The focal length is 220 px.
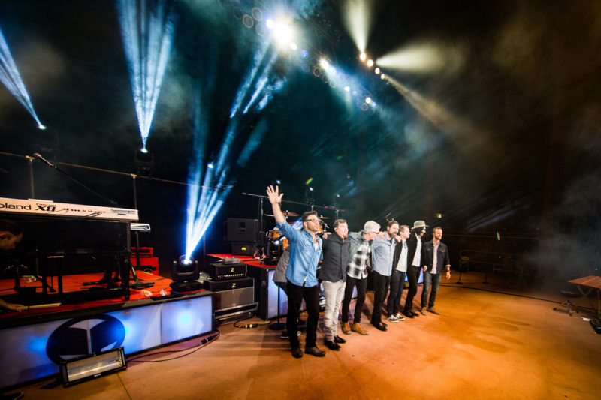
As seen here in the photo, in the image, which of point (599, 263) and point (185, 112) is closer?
point (185, 112)

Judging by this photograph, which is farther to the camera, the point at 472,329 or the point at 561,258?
the point at 561,258

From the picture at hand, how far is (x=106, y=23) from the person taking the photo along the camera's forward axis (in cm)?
368

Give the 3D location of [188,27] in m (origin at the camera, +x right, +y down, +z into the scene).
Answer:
(-2.10, -3.25, 4.17)

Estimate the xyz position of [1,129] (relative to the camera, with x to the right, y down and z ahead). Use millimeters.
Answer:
(-5898, -1391, 4371)

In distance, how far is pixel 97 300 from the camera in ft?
9.87

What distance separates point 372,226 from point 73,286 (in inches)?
200

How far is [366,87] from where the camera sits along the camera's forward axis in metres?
7.36

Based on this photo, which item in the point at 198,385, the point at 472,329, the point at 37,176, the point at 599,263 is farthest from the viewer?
the point at 599,263

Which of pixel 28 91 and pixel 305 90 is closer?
pixel 28 91

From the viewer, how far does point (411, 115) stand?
8.90 meters

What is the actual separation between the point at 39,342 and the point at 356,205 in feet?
28.9

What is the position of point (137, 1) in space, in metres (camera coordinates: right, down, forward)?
(-2.64, -3.21, 3.59)

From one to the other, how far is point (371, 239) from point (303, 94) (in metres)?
4.83

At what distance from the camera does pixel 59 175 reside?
202 inches

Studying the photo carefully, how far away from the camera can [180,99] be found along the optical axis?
217 inches

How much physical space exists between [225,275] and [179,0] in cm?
489

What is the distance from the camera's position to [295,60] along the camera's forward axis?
18.3ft

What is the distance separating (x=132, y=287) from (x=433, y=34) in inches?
341

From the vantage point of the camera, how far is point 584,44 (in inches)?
235

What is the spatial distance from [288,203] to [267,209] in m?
1.04

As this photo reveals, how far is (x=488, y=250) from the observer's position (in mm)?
10250

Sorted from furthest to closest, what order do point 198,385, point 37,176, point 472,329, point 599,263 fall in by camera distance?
point 599,263 > point 37,176 > point 472,329 > point 198,385
